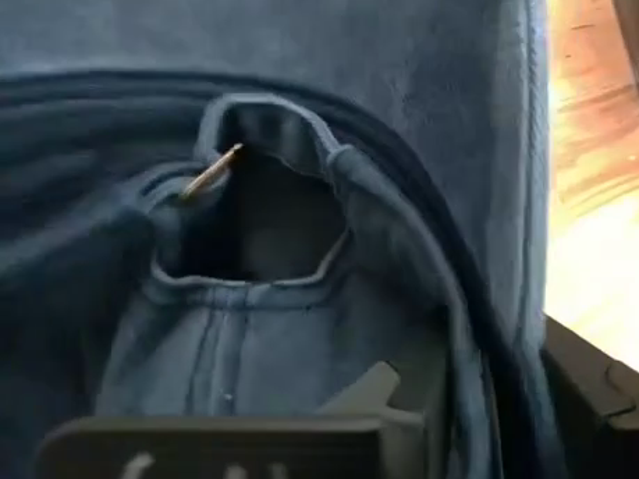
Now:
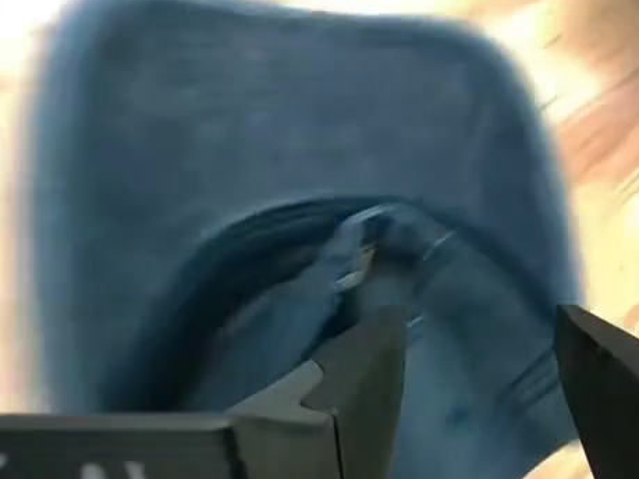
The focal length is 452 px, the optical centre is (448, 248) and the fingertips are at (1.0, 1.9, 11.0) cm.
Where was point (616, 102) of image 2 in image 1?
[580, 119]
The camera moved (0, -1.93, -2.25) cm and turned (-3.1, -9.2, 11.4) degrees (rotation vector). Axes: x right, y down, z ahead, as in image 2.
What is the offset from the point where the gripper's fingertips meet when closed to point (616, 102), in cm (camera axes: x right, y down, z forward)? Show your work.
In image 1: (580, 119)
Lens distortion: small
Without the rotation = (580, 119) rotated by (3.1, 9.2, -11.4) degrees = (633, 51)
Parallax in y = 51 - 102 = -51 px
Pixels from centre = 51 - 248 = -197 px
Depth = (focal length × move down - pixels from centre × move ahead) / parallax = (452 × (-1.93) - (-197) × (-2.25)) / (-51) = (-872.36 - 443.25) / (-51) = -1315.61 / (-51) = 25.8 cm
Right of the camera = (x - centre x) × depth / focal length = (616 - 448) × 25.8 / 452 = 9.6 cm
Down from the camera = (y - centre y) × depth / focal length = (102 - 248) × 25.8 / 452 = -8.3 cm
Offset = (right, down, depth) - fingertips = (9.6, -8.3, 25.8) - (1.0, 1.9, 11.0) = (8.6, -10.2, 14.8) cm
Would closing now pinch that exact spot? no
